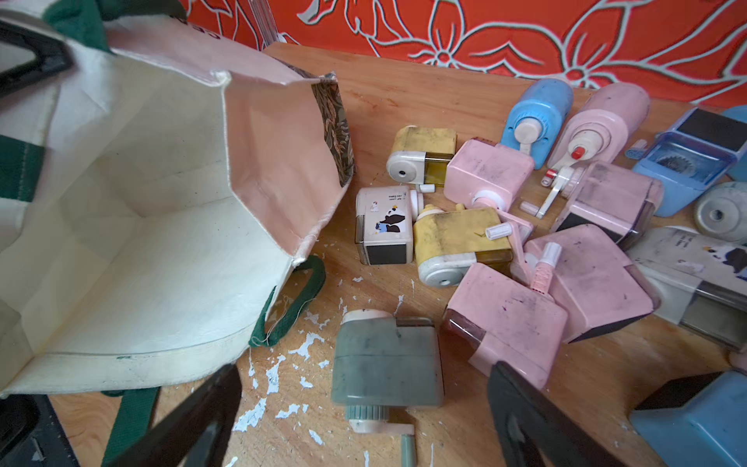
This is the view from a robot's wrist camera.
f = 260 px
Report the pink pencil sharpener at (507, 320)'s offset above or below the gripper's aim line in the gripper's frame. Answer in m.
Down by 0.060m

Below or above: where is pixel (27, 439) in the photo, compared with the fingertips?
Below

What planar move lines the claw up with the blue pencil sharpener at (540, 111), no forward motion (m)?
Right by 0.191m and up by 0.067m

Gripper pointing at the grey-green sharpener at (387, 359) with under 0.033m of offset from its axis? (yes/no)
No

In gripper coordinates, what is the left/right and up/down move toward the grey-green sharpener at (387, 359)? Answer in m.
Right by 0.015m and down by 0.081m

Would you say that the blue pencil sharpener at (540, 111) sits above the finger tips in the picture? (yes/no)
Yes

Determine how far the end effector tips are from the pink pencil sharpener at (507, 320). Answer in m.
0.151m

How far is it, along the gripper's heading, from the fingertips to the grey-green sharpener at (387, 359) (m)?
0.072m

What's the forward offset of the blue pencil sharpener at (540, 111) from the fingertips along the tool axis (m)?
0.251m

